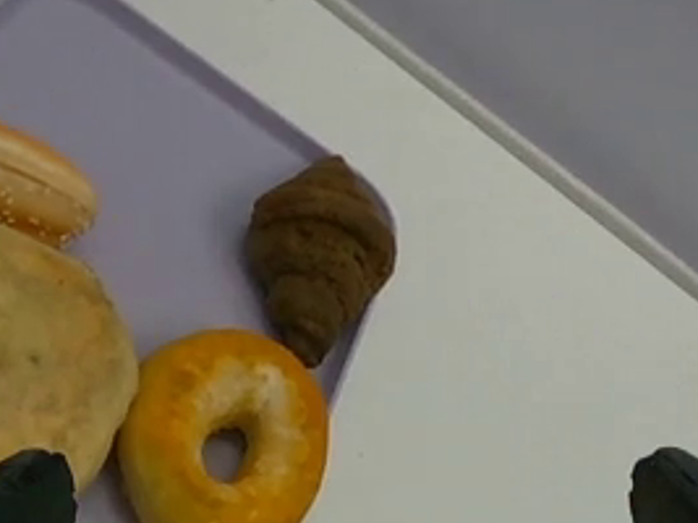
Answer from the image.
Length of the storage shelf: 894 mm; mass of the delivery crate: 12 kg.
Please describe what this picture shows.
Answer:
Several bread-like items, including a dark croissant and a golden ring-shaped bread, rest on a light purple tray on a white surface, with dark gripper tips visible at the lower edges.
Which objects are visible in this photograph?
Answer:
The photograph shows a dark brown croissant, a ring-shaped bread, a round flat bread, part of a seeded bun, a light purple tray, a white surface and two dark gripper tips.
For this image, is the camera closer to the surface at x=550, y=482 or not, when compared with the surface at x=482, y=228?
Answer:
Yep
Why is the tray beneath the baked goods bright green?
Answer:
The tray is not bright green; it is a light purple colour.
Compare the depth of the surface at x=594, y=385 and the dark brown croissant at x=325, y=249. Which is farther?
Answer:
The surface at x=594, y=385
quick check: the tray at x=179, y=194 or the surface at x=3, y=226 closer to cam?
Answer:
The surface at x=3, y=226
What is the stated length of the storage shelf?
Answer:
The stated length of the storage shelf is 894 mm.
